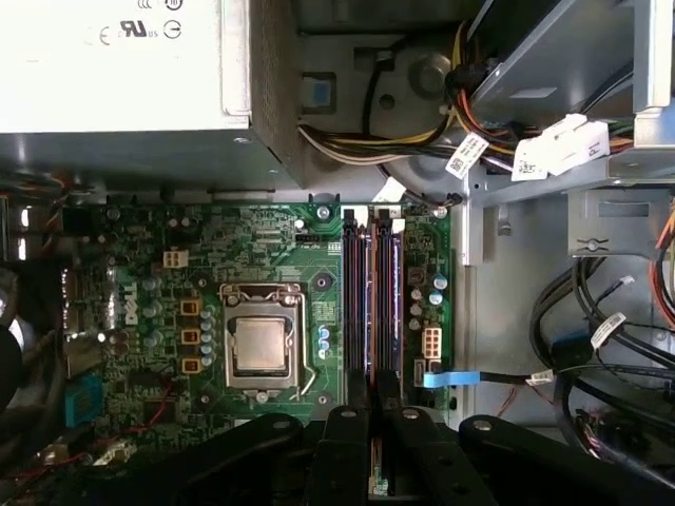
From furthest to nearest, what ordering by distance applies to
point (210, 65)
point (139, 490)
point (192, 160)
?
1. point (192, 160)
2. point (210, 65)
3. point (139, 490)

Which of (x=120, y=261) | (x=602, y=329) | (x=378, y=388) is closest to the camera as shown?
(x=378, y=388)

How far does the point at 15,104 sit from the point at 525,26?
0.170 meters

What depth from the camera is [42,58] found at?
11.6 centimetres

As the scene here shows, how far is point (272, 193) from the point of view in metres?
0.265

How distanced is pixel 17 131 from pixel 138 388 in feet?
0.642

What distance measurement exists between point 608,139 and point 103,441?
318 mm

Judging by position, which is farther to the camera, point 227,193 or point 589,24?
point 227,193

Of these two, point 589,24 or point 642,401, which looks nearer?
point 589,24

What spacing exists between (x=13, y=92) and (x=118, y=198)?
0.518 feet

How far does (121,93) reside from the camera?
11.6 cm

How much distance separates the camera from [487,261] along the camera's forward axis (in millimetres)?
276

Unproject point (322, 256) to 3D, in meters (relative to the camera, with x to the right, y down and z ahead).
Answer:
(-0.010, -0.001, 0.261)

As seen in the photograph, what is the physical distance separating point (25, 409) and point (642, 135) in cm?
26.5

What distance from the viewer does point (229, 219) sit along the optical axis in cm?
26.1

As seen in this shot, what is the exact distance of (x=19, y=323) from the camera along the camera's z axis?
0.619 ft

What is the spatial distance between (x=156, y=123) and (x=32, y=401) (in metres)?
0.163

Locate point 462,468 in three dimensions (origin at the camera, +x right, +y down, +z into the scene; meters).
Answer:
(0.026, 0.043, 0.085)

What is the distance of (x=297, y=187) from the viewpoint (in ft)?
0.829

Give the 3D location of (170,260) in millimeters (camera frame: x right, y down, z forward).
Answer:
(-104, 2, 259)

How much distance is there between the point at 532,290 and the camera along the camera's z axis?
0.909 feet

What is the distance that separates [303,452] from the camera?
0.107 m

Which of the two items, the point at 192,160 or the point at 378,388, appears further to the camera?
the point at 192,160
